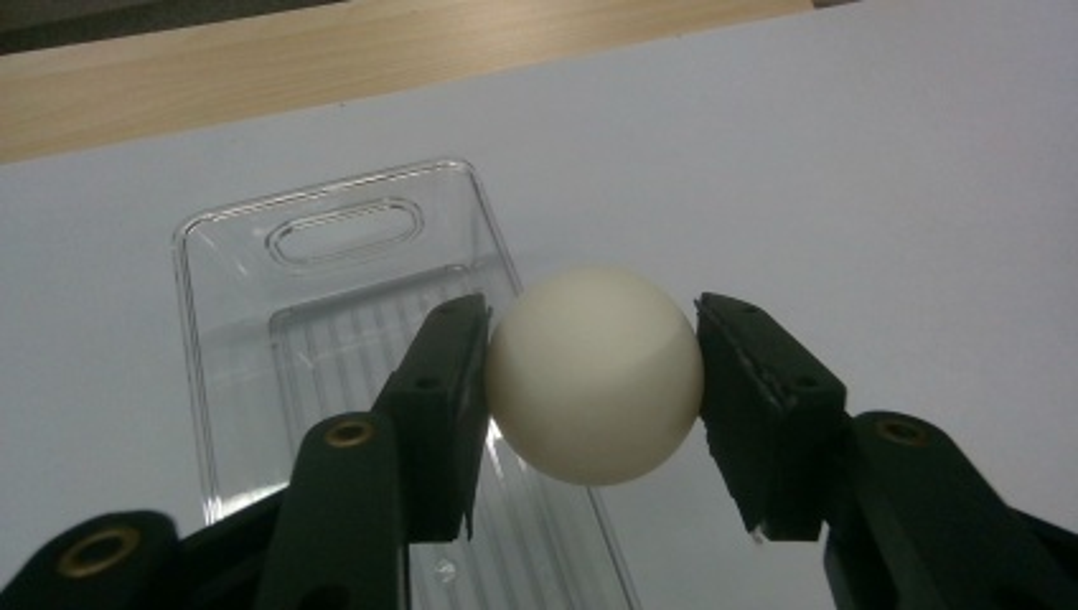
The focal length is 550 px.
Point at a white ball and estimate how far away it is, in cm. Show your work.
Location: (591, 374)
Opposite edges: (596, 268), (596, 486)
Size in the image = 486 − 268 = 218 px
Real size ≈ 3.7 cm
Depth = focal length × real size / size in the image = 550 × 3.7 / 218 = 9.3 cm
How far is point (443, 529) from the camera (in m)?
0.076
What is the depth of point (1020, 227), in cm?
29.5
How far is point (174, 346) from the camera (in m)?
0.233
